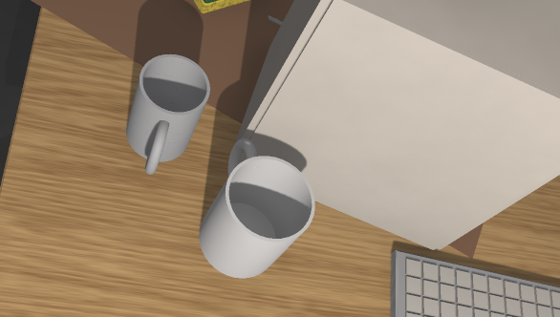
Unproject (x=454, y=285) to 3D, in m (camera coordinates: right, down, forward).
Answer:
(0.179, 0.131, 0.697)

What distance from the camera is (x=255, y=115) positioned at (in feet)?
2.01

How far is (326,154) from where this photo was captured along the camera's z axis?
62.9 cm

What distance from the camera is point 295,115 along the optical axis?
1.940 ft

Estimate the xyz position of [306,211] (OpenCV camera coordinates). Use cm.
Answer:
(2.3, 4.7, 59.3)

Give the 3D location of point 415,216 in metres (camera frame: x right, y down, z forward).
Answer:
(0.135, 0.058, 0.678)

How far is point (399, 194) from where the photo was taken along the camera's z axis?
65.2 centimetres

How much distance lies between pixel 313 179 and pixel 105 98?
22.8 cm

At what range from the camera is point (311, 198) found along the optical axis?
585mm

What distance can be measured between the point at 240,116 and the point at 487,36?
0.971 ft

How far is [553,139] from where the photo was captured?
0.53m

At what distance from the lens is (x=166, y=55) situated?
61.5 cm

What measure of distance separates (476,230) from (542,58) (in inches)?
11.43

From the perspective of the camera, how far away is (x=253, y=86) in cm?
74.6

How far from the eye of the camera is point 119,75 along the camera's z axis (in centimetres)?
69.7
